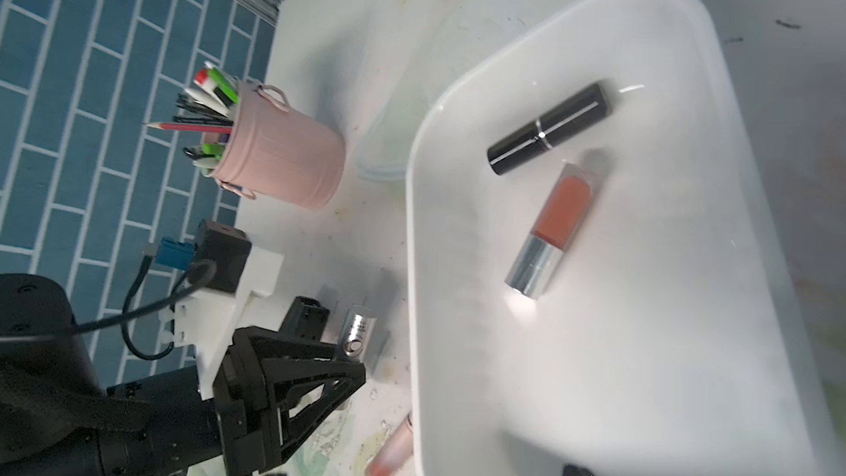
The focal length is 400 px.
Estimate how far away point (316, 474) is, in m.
0.372
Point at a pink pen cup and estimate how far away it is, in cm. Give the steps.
Pixel: (285, 155)
Endpoints: (231, 132), (342, 168)
Size in pixels = sqrt((342 - 231)^2 + (168 - 132)^2) = 117 px
True size: about 11.5 cm
Distance = focal length * true size / size in pixels = 400 * 11.5 / 117 = 39.3 cm
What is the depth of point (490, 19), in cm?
32.6
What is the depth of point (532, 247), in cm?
23.7
